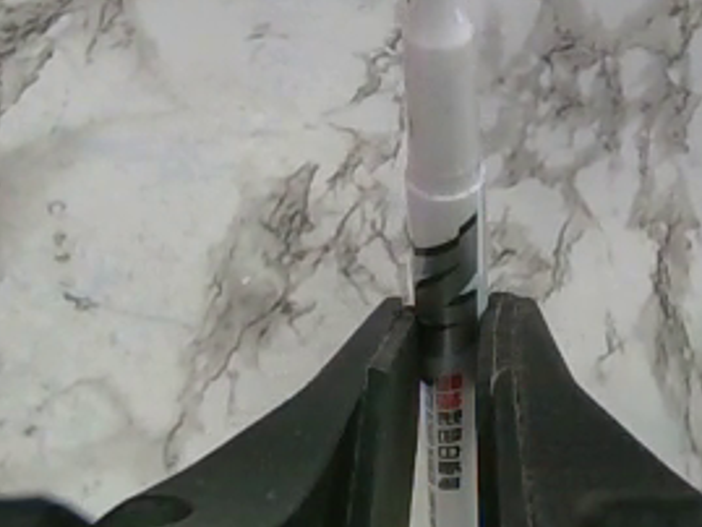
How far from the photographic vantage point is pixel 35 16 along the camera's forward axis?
0.402m

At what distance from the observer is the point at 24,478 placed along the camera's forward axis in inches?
12.76

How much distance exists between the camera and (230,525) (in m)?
0.073

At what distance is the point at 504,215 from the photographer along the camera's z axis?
0.443 meters

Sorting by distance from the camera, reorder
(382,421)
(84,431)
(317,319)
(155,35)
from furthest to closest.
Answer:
(155,35) > (317,319) > (84,431) > (382,421)

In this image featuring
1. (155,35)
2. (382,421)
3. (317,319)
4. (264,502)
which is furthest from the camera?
(155,35)

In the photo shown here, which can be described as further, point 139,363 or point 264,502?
point 139,363

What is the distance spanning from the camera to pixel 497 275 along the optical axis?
42.5 centimetres

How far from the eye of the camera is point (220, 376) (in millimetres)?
361

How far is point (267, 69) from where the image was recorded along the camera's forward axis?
43.1 cm

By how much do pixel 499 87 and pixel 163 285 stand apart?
0.196 metres

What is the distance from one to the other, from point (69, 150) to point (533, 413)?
310 mm

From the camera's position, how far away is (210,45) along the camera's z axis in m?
0.426

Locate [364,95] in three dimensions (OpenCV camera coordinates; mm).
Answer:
(6, -73, 445)

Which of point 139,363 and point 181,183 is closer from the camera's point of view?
point 139,363

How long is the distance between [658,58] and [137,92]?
11.25 inches

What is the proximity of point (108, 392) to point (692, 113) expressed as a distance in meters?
0.338

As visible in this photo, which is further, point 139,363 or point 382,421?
point 139,363

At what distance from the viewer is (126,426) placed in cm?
34.2

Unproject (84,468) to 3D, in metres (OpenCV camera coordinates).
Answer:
(-0.080, 0.062, 0.332)

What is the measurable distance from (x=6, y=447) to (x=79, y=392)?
27mm

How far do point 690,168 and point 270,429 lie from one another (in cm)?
44.9

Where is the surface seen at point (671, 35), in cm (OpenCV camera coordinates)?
(18.0, -12.8, 55.1)
